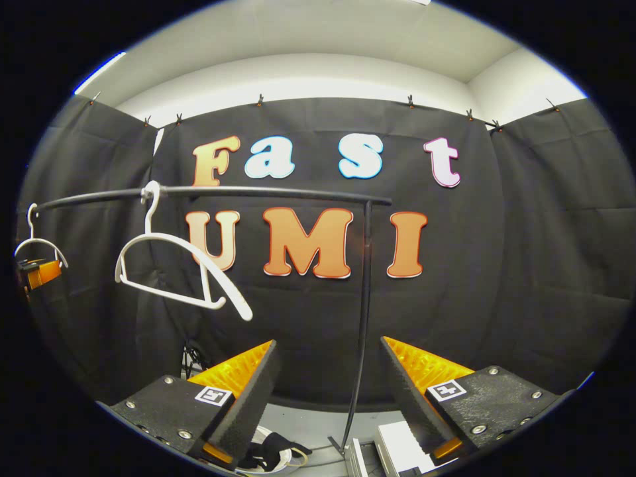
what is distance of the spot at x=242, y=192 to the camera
33.8 cm from the camera.

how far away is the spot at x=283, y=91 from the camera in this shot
Its depth is about 91.8 cm.

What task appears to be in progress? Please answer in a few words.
Handling clothes hangers on a rack.

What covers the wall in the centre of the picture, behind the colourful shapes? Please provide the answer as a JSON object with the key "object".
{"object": "black fabric backdrop"}

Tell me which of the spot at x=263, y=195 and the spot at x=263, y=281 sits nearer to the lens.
It looks like the spot at x=263, y=195 is nearer.

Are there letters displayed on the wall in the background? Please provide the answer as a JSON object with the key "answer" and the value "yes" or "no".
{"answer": "yes"}

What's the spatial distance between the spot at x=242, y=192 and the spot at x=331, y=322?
Straight line: 83.3 cm.

